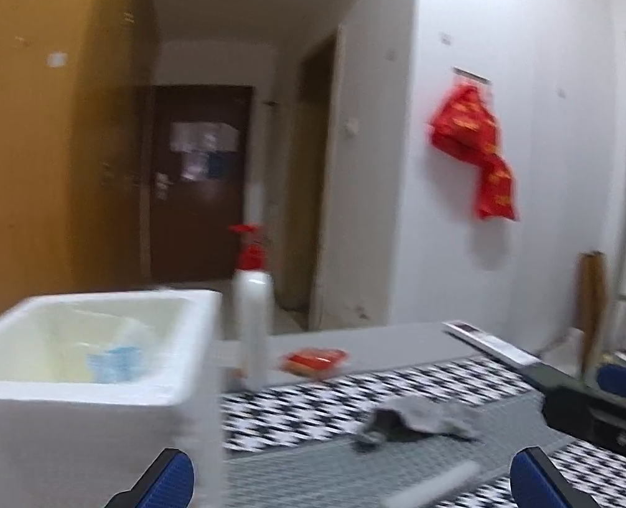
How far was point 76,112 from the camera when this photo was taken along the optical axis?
119.3 cm

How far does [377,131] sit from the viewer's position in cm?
168.0

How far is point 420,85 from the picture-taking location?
1.430m

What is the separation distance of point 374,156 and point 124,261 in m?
1.859

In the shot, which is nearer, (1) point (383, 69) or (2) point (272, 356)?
(2) point (272, 356)

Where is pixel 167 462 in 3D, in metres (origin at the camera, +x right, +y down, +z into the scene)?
(-0.043, 0.056, 0.092)

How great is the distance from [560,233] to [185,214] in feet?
10.824

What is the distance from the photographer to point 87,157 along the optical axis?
4.740 feet

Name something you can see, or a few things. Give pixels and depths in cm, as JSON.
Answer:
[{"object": "white box", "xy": [74, 441], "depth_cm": 13.2}, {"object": "white roll", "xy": [426, 491], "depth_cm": 26.5}, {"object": "grey sock", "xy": [420, 420], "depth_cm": 36.8}]

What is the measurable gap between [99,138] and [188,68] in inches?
91.77

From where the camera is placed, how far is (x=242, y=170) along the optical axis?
3879 millimetres

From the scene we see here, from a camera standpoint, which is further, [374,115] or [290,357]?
[374,115]

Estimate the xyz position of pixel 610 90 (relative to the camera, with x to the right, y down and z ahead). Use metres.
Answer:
(1.867, -1.236, 1.808)

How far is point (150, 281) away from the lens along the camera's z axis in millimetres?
3757

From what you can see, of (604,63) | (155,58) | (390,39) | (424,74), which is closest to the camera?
(424,74)

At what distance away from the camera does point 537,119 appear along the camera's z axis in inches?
65.18

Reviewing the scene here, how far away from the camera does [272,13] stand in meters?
2.905

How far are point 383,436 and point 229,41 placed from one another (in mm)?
4184
